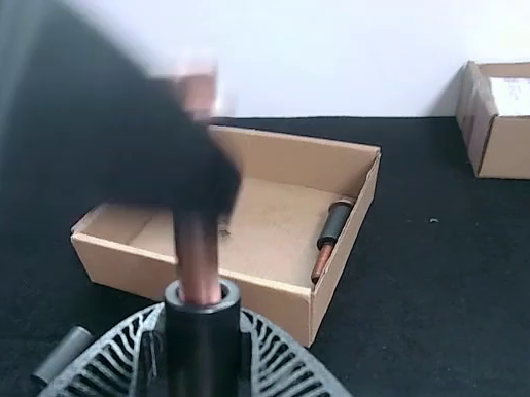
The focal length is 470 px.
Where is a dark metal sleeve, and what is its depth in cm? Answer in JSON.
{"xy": [203, 334], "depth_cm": 11.3}
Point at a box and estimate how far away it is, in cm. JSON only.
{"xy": [500, 112], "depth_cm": 34.0}
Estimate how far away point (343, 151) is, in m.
0.34
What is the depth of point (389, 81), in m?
0.44
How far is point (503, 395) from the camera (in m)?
0.23
